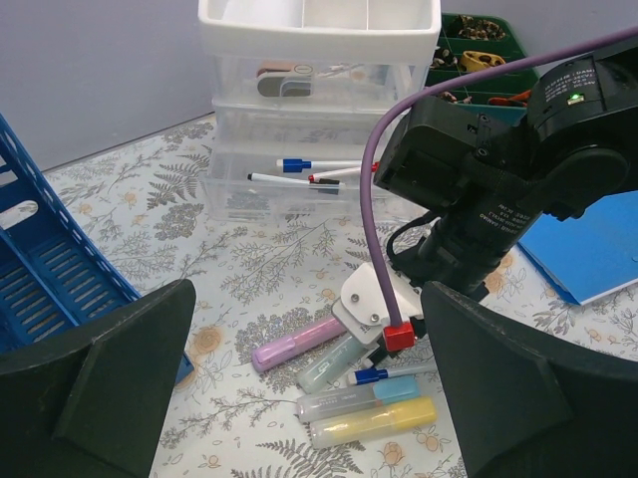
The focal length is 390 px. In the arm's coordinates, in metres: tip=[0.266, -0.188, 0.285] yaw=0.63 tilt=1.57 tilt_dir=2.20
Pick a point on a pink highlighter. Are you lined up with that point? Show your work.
Pink highlighter: pixel (293, 344)
Where the gripper would land if it went straight down: (293, 449)
Gap right in the image ≈ -0.002 m
Gap up in the image ≈ 0.093 m
Image right, in the arm's axes = (cos(yaw), sin(yaw)) = (cos(0.63), sin(0.63)) = (0.808, 0.589)
Image up, in the arm's axes = (-sin(yaw), cos(yaw)) = (-0.589, 0.808)
Move = gap right × image right + gap up × image up = -0.002 × (0.808, 0.589) + 0.093 × (-0.589, 0.808) = (-0.056, 0.074) m
Goal = tip + move = (0.266, -0.188) + (-0.056, 0.074) = (0.210, -0.114) m
Length of the move = √((-0.056)² + 0.074²) = 0.093 m
Lined up (within 0.02 m)? 0.093 ≥ 0.02, so no
